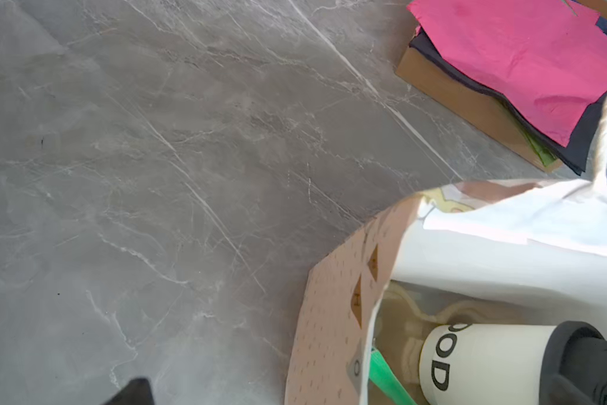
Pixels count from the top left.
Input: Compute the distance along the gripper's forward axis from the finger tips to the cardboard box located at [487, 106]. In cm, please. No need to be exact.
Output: 34
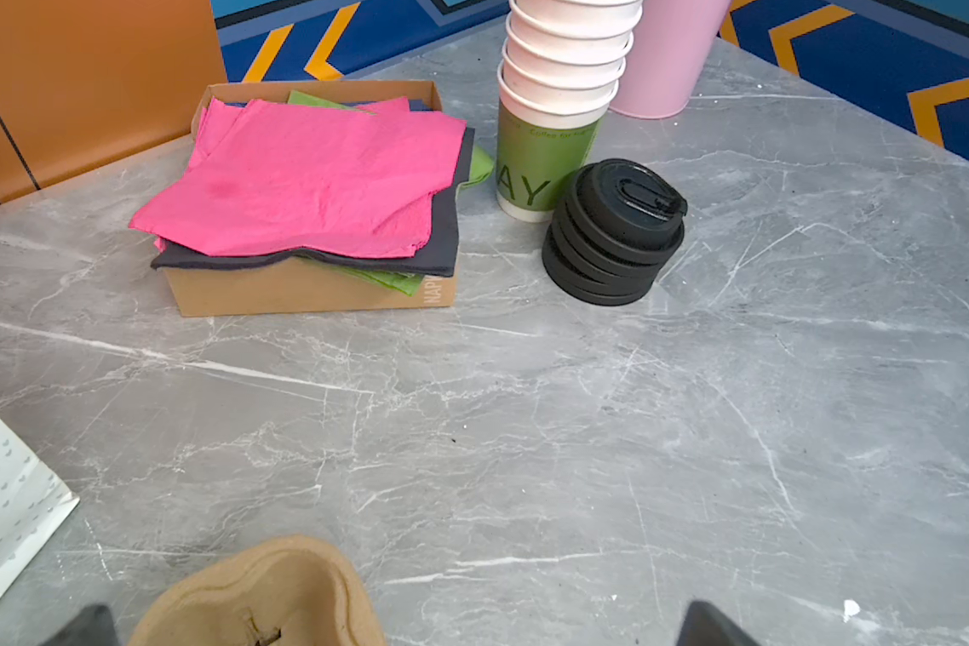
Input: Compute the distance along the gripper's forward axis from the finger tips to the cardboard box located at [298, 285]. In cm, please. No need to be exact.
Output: 31
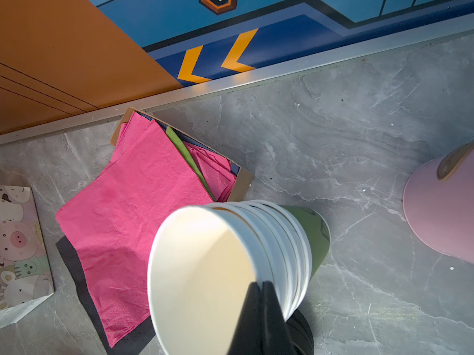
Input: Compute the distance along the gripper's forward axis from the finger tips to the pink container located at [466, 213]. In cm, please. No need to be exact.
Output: 6
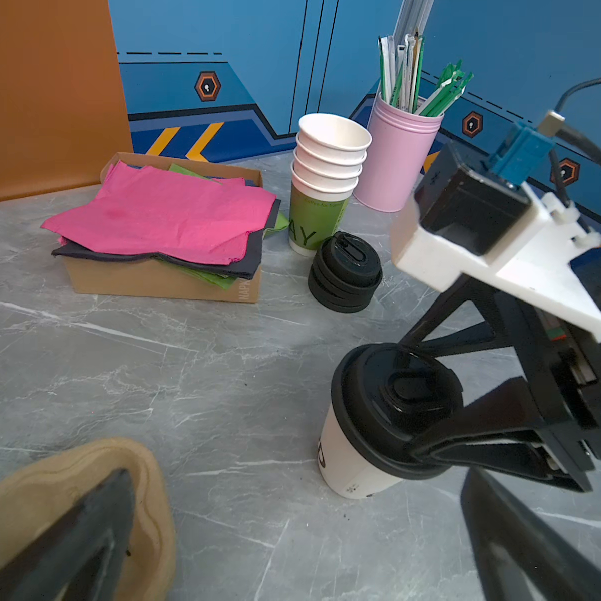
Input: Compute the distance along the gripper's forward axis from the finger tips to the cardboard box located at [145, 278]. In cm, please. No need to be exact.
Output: 28
